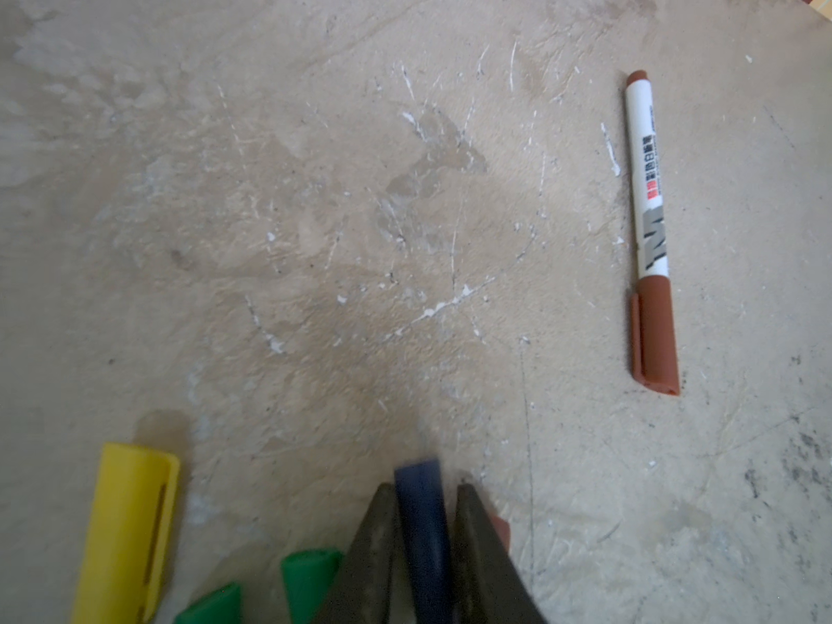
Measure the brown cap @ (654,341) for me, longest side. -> Roughly 4.1 centimetres.
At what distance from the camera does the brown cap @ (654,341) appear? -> That's 13.0 centimetres.
